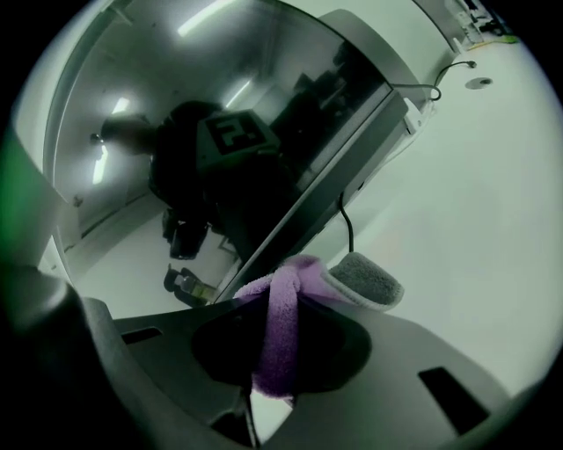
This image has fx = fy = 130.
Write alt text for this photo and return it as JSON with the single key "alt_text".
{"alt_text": "Fisheye view of a dark gripper holding a purple and grey cloth in front of a glossy screen on a white table."}
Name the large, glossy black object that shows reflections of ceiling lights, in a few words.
A monitor or display screen
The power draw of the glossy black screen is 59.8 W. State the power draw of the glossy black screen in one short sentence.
The glossy black screen draws 59.8 W.
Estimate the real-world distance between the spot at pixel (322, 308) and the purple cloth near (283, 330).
About 3.3 cm
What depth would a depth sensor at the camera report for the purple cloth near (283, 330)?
About 8.0 cm
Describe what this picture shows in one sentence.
A gripper holds a purple and grey cloth close to a shiny dark screen that reflects the room, with a white tabletop and some cables to the right.
